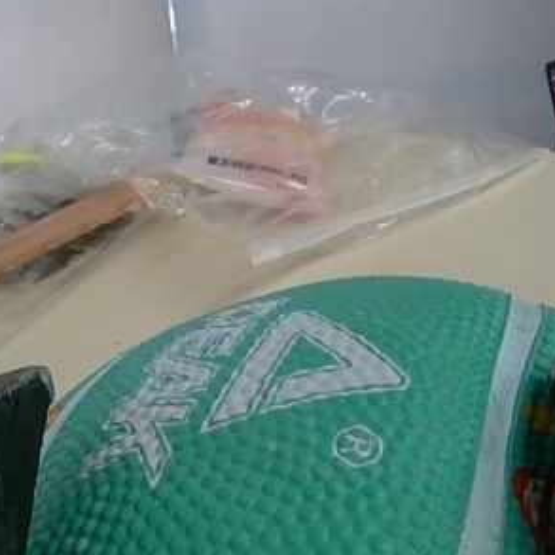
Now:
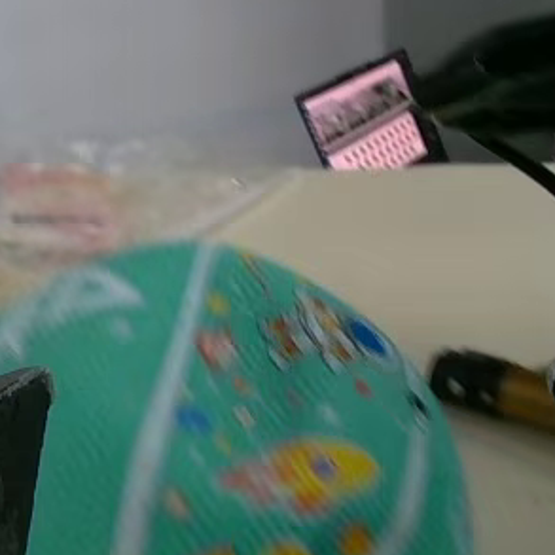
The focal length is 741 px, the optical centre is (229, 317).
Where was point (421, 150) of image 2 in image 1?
out of view
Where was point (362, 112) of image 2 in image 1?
out of view
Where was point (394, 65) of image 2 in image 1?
out of view
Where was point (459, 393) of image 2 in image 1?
out of view
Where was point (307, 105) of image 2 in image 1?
out of view
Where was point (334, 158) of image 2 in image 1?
out of view
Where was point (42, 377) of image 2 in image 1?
on the gripper
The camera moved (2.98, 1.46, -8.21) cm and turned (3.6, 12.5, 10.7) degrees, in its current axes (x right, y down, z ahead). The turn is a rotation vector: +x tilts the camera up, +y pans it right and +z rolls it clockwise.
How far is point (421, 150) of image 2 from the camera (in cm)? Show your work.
Same point in image 1: out of view, so can't triangulate
Depth by eye: about 114.0 cm
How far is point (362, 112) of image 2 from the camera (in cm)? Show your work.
Same point in image 1: out of view, so can't triangulate
Depth by eye: about 106.4 cm
